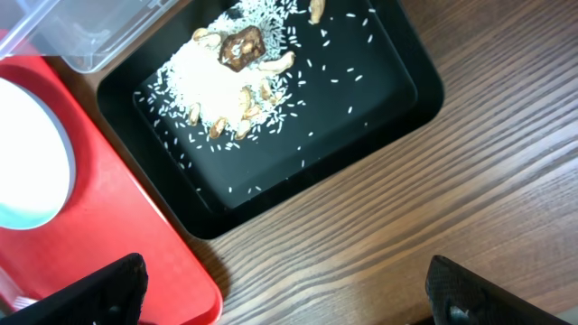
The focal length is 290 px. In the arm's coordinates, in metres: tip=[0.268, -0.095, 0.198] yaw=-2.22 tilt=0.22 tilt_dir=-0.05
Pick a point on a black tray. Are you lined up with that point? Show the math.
Black tray: pixel (394, 98)
Where the gripper would land: (313, 147)
Offset right in the picture ~ 0.074 m
Offset up in the picture ~ 0.047 m
Picture right, in the arm's axes = (cos(yaw), sin(yaw)) = (cos(-2.22), sin(-2.22)) = (-0.605, -0.797)
Picture up, in the arm's axes = (-sin(yaw), cos(yaw)) = (0.797, -0.605)
Move = offset right * picture right + offset up * picture up = 0.074 * (-0.605, -0.797) + 0.047 * (0.797, -0.605) = (-0.007, -0.087) m
Target = tip + move = (0.268, -0.095) + (-0.007, -0.087) = (0.261, -0.182) m
Length of the move = sqrt((-0.007)**2 + (-0.087)**2) = 0.087 m
Lined up (within 0.02 m)? 0.087 >= 0.02, so no
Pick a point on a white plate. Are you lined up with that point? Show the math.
White plate: pixel (37, 154)
Where the gripper would land: (313, 147)
Offset right in the picture ~ -0.326 m
Offset up in the picture ~ -0.019 m
Picture right, in the arm's axes = (cos(yaw), sin(yaw)) = (cos(-2.22), sin(-2.22)) = (-0.605, -0.797)
Picture up, in the arm's axes = (-sin(yaw), cos(yaw)) = (0.797, -0.605)
Move = offset right * picture right + offset up * picture up = -0.326 * (-0.605, -0.797) + (-0.019) * (0.797, -0.605) = (0.182, 0.271) m
Target = tip + move = (0.268, -0.095) + (0.182, 0.271) = (0.450, 0.176) m
Length of the move = sqrt(0.182**2 + 0.271**2) = 0.326 m
Lined up (within 0.02 m)? 0.326 >= 0.02, so no
